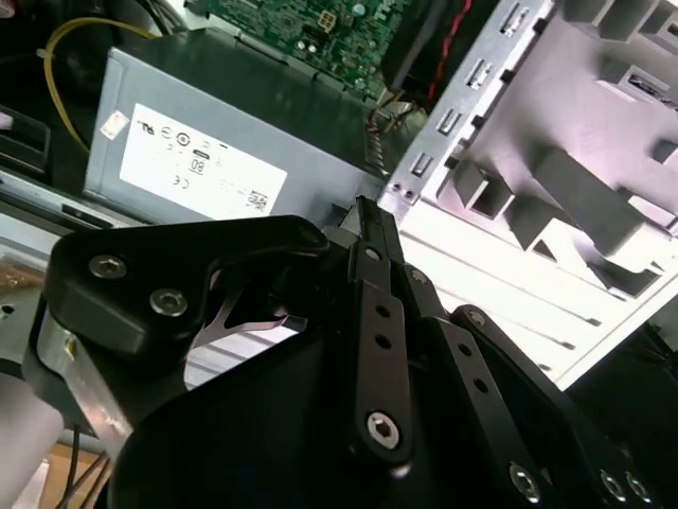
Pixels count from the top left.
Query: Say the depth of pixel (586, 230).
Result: 10.8 inches
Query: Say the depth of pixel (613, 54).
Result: 12.2 inches
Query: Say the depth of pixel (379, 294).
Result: 4.0 inches
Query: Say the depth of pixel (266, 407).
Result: 2.7 inches
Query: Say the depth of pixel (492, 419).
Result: 3.0 inches
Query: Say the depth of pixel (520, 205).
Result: 14.8 inches
